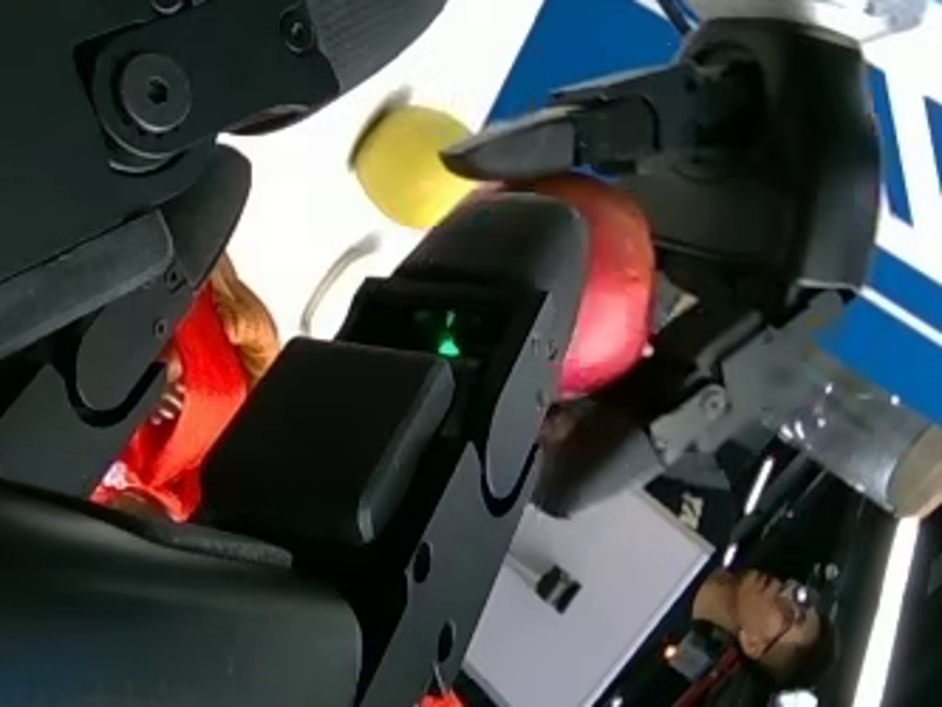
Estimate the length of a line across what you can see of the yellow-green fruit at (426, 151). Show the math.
True span ≈ 5.7 cm
Edges: (374, 204), (458, 120)
Apparent span = sqrt((458 - 374)^2 + (204 - 120)^2) = 119 px
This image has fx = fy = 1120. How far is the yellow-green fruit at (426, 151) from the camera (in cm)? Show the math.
Distance = focal length * true span / apparent span = 1120 * 5.7 / 119 = 53.6 cm
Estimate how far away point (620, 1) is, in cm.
115.9
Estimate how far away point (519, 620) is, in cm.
170.0
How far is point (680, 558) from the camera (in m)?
1.578
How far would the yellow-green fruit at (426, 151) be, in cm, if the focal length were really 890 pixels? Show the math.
Distance = focal length * true span / apparent span = 890 * 5.7 / 119 = 42.6 cm
